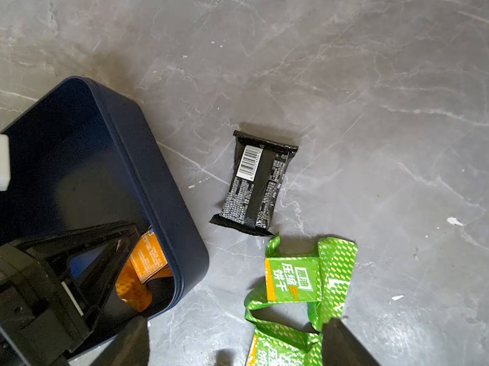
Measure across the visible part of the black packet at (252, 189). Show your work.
True size ~ 7.4 cm
Edges: (241, 231), (266, 139)
Size in the image = sqrt((266 - 241)**2 + (231 - 139)**2) = 95 px
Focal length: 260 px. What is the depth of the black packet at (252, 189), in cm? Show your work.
Depth = focal length * true size / size in the image = 260 * 7.4 / 95 = 20.3 cm
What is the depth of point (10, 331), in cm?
13.4
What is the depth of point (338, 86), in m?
0.21
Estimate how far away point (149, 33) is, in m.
0.26
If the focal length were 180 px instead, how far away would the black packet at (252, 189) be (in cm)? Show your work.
Depth = focal length * true size / size in the image = 180 * 7.4 / 95 = 14.0 cm
